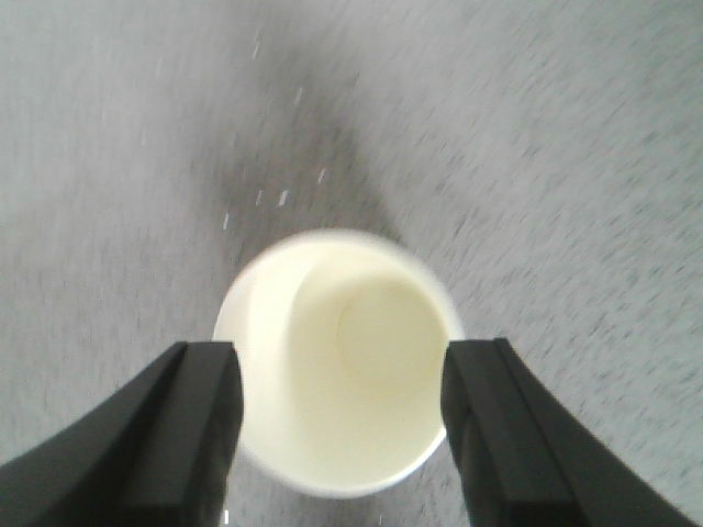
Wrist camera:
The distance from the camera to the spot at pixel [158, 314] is 14in.
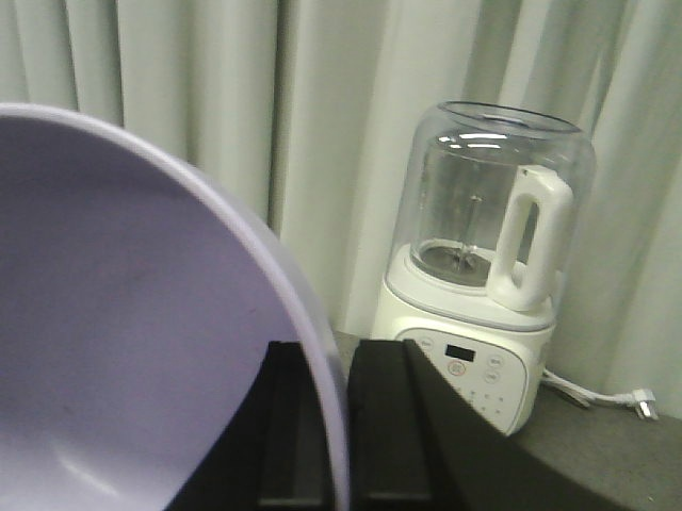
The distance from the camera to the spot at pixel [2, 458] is 6in.
